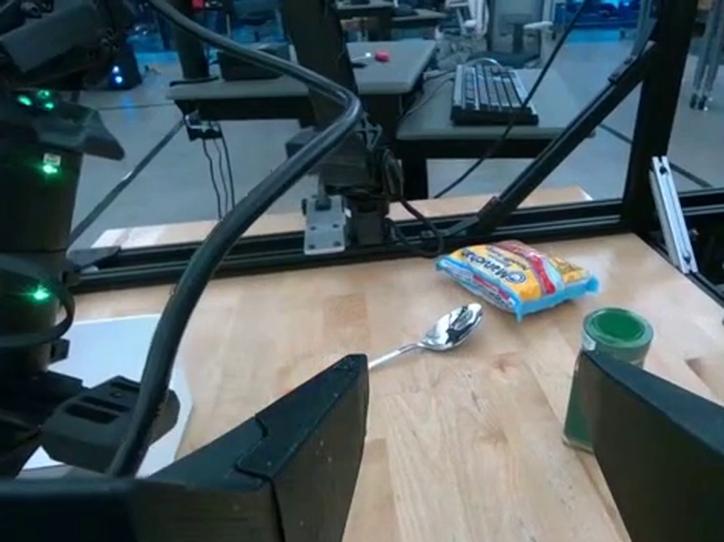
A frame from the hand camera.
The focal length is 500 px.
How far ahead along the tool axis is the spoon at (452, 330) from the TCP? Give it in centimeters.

about 33.6 cm

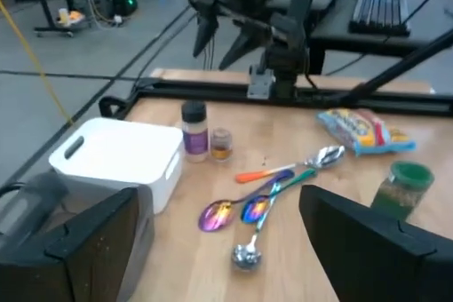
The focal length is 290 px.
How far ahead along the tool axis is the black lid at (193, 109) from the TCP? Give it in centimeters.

about 38.5 cm

